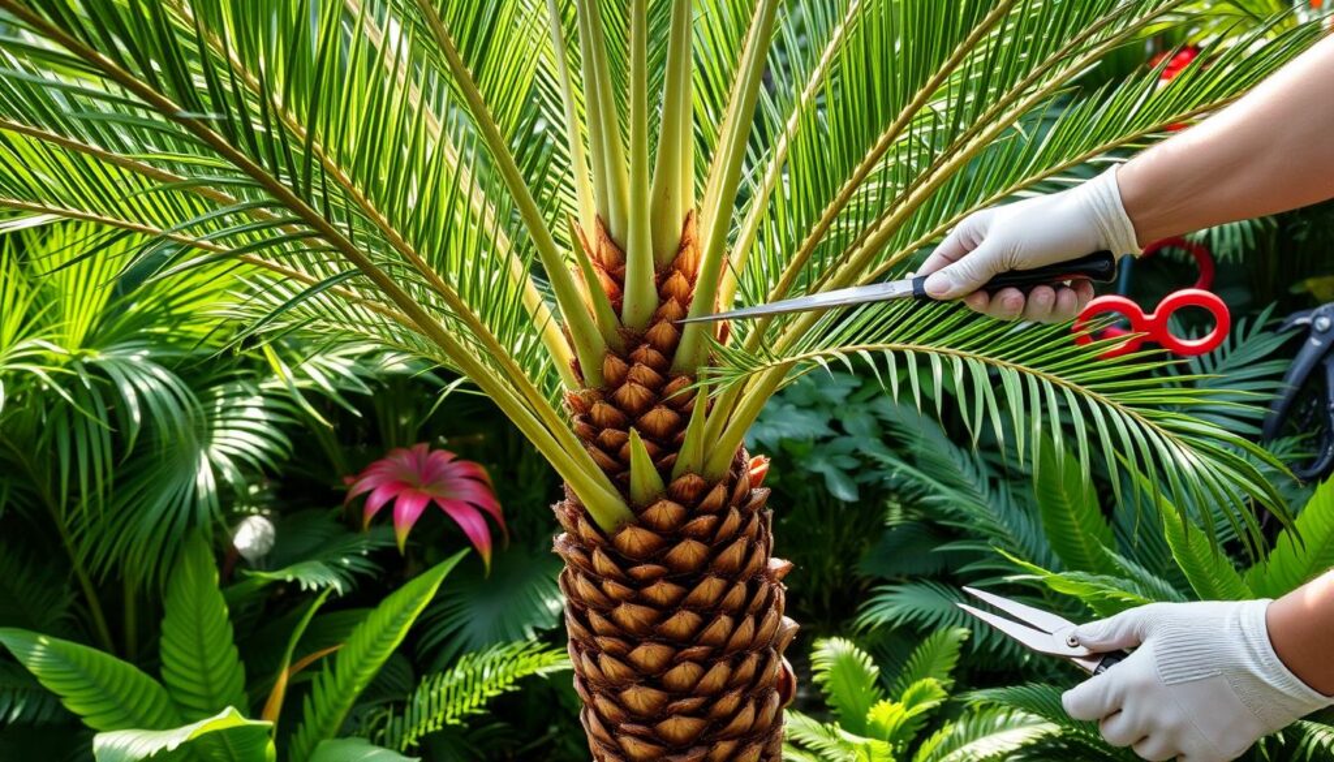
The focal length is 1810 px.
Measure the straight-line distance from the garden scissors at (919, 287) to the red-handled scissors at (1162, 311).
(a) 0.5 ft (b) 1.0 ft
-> b
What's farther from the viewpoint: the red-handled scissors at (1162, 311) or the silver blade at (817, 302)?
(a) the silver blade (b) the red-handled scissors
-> b
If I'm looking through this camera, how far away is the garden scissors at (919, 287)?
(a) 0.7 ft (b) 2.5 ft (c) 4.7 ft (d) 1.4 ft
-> c
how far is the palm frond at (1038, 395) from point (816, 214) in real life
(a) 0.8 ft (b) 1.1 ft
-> a
